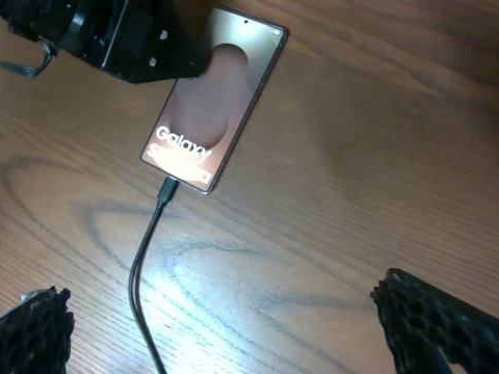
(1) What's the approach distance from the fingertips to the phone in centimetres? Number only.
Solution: 25.2
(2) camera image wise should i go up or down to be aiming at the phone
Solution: up
